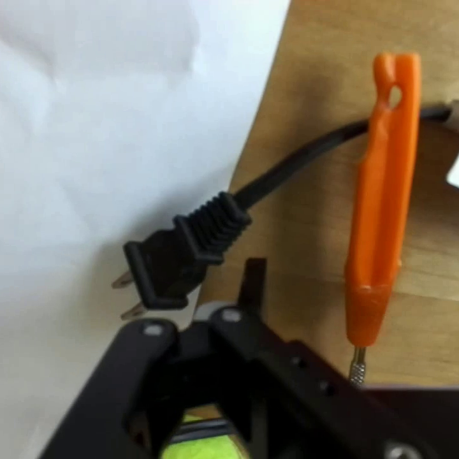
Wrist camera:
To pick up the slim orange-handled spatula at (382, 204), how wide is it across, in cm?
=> My estimate is 1.7 centimetres.
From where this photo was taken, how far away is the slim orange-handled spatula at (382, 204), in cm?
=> 14.6 centimetres.
